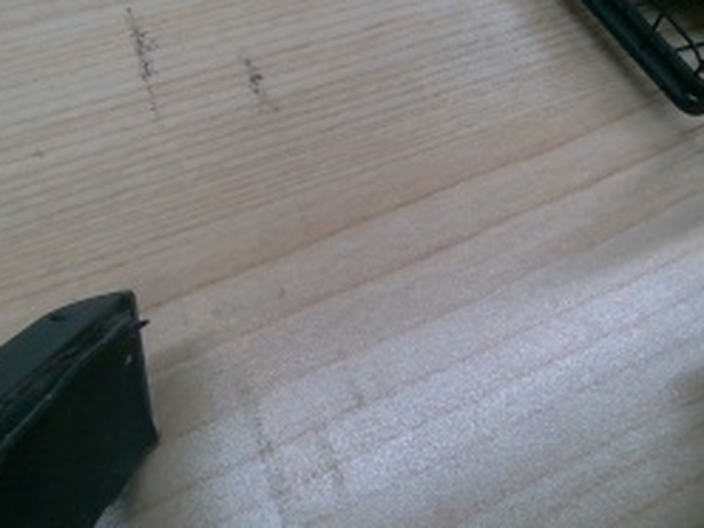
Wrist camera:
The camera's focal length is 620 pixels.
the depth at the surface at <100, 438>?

7.4 centimeters or so.

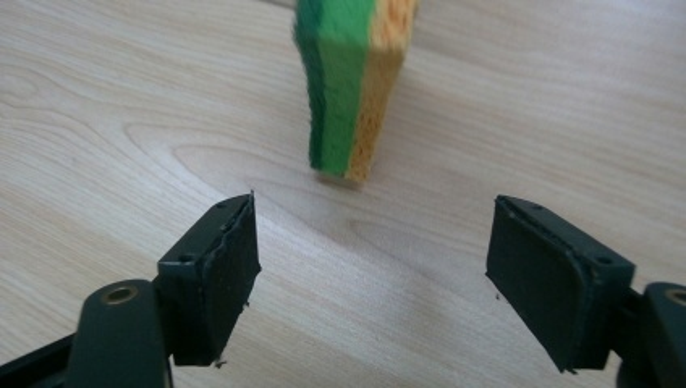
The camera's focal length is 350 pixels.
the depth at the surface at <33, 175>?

15.7 centimeters or so.

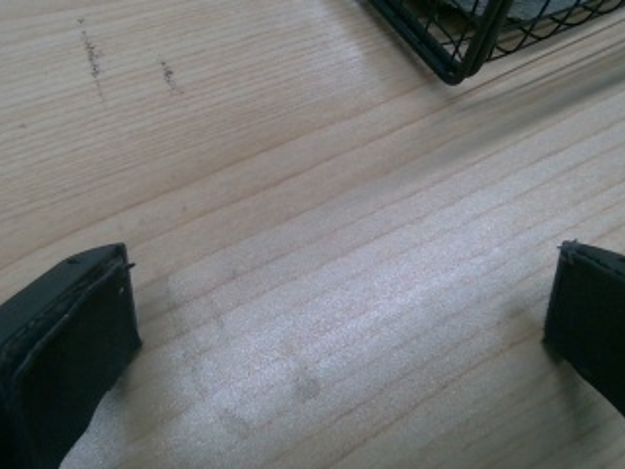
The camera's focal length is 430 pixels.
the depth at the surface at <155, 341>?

9.4 centimeters or so.

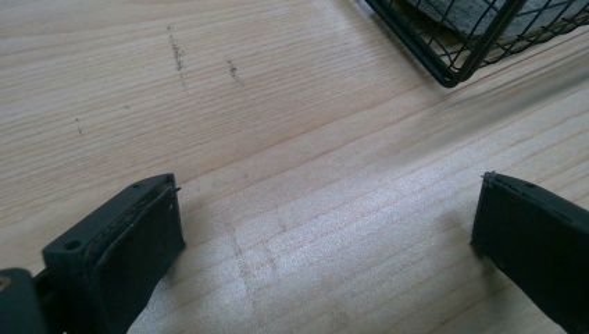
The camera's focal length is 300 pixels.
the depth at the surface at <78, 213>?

10.0 centimeters or so.

